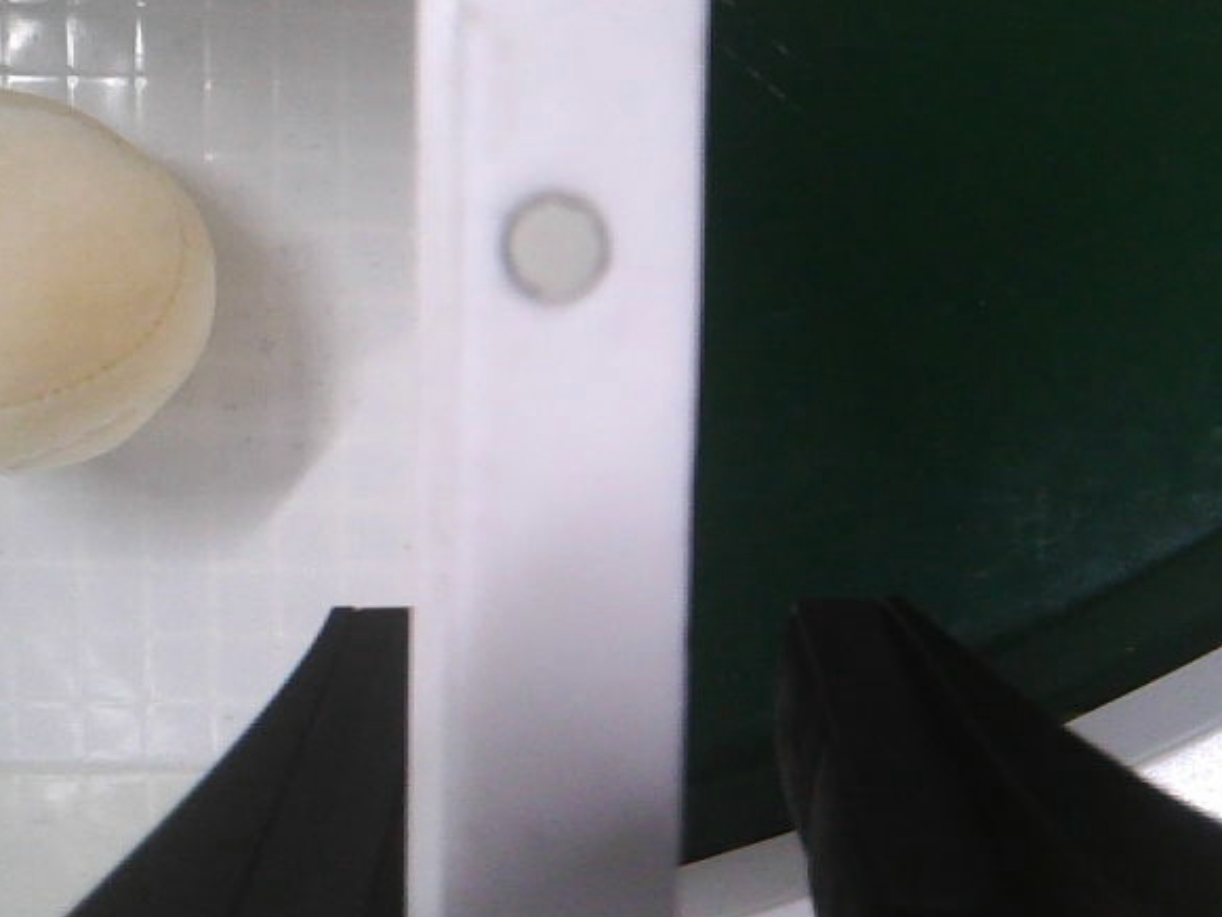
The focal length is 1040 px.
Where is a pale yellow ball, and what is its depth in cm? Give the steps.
Pixel: (62, 287)
Edge pixels: (82, 114), (82, 461)
Apparent size = 461 - 114 = 347 px
Real size: about 7.7 cm
Distance = focal length * real size / apparent size = 1040 * 7.7 / 347 = 23.1 cm
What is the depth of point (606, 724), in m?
0.072
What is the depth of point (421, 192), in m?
0.064
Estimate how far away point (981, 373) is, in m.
0.281
